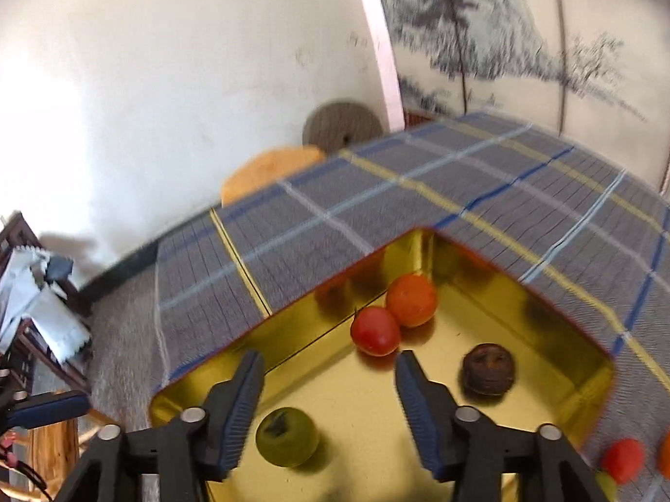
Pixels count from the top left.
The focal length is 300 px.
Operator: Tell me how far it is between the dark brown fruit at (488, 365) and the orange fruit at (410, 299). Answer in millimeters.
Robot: 68
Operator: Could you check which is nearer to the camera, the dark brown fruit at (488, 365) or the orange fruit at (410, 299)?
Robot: dark brown fruit
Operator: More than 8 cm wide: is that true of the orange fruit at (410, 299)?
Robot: no
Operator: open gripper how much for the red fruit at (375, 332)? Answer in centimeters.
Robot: 3.2
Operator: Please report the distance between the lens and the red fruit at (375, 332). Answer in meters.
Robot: 0.186
